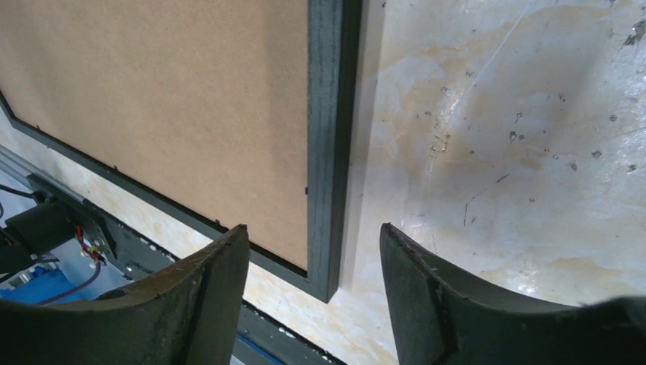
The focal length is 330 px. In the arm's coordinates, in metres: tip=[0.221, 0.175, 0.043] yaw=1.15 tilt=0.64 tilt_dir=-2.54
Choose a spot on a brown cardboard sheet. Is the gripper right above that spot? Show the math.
Brown cardboard sheet: pixel (162, 83)
Spot straight below the gripper: (343, 201)
Offset right in the picture ≈ -0.123 m
Offset up in the picture ≈ 0.044 m
Picture right, in the arm's axes = (cos(yaw), sin(yaw)) = (cos(1.15), sin(1.15)) = (0.408, 0.913)
Picture up, in the arm's axes = (-sin(yaw), cos(yaw)) = (-0.913, 0.408)
Move = offset right × picture right + offset up × picture up = -0.123 × (0.408, 0.913) + 0.044 × (-0.913, 0.408) = (-0.090, -0.094) m
Goal = tip + move = (0.221, 0.175) + (-0.090, -0.094) = (0.131, 0.081) m
Length of the move = √((-0.090)² + (-0.094)²) = 0.130 m
Lined up (within 0.02 m)? 0.130 ≥ 0.02, so no
